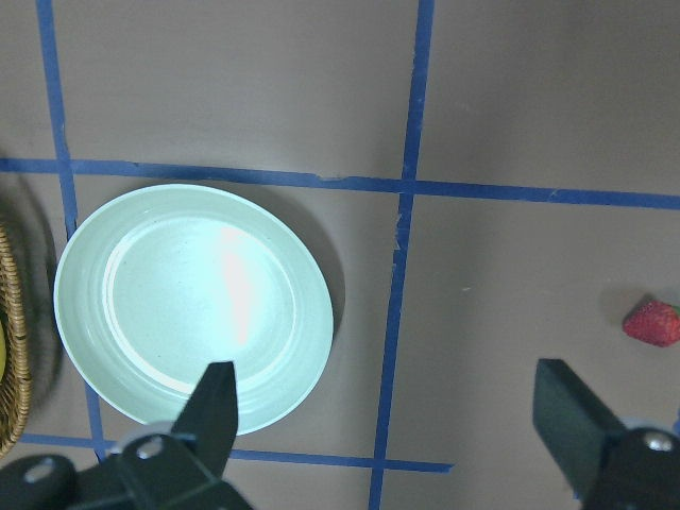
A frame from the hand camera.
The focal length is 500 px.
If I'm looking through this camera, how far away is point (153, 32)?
0.313 m.
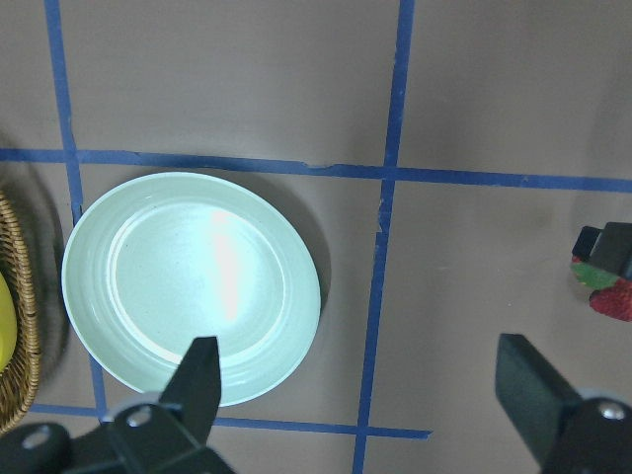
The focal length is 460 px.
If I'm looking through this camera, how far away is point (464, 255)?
0.359 m.
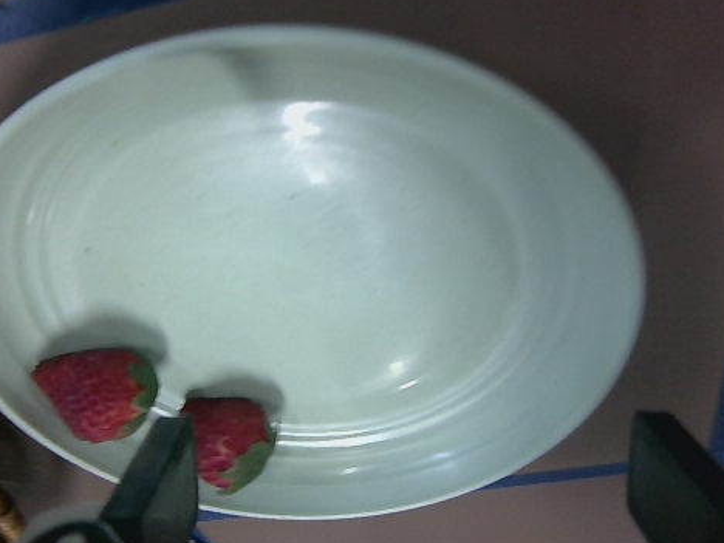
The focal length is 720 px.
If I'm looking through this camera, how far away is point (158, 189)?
0.194 m.
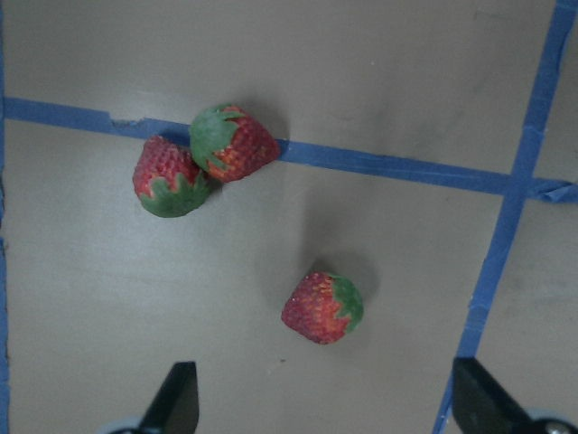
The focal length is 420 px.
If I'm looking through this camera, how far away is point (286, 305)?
0.196 m.
